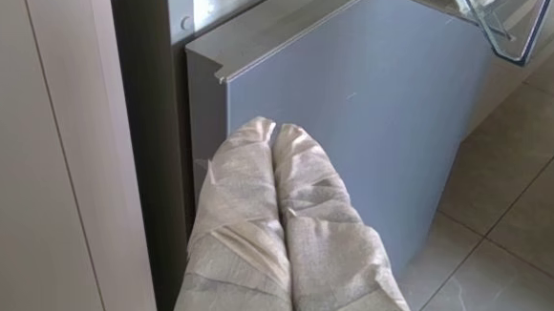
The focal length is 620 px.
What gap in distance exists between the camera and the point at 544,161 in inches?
63.87

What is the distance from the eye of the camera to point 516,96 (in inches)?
70.77

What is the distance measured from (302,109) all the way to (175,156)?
0.411 ft

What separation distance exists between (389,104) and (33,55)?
1.475 ft

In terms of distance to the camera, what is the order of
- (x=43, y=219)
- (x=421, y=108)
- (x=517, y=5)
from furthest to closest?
(x=421, y=108) > (x=43, y=219) > (x=517, y=5)

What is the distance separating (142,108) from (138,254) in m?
0.180

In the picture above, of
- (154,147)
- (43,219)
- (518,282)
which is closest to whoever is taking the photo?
(43,219)

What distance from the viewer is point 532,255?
4.607 ft

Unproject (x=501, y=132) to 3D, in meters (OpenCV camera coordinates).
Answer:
(0.576, -0.060, 1.688)

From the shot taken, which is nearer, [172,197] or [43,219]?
[43,219]

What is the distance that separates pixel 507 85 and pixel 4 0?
1470 millimetres

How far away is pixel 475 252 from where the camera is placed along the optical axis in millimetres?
1399

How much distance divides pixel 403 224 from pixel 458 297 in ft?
0.999

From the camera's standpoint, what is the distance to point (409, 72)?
2.460 ft

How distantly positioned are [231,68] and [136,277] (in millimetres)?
302

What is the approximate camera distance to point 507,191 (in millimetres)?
1536

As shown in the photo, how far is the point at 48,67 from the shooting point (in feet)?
1.414

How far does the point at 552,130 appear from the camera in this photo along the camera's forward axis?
67.28 inches

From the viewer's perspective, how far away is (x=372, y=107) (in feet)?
2.344

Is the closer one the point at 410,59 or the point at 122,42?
the point at 122,42

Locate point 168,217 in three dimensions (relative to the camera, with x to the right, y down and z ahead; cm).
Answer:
(-11.6, 6.6, 65.2)

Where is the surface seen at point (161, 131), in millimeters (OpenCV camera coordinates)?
(-107, -23, 565)
